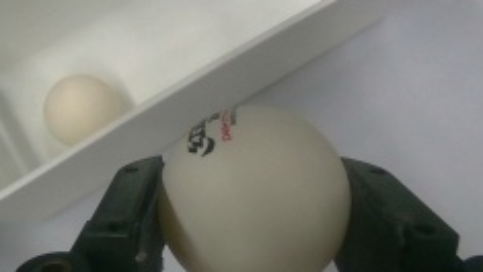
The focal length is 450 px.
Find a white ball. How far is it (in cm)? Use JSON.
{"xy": [85, 104], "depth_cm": 22.7}
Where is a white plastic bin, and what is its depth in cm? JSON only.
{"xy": [181, 11], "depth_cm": 27.5}
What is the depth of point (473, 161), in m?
0.27
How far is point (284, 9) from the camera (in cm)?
27.8
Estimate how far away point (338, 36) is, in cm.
24.6
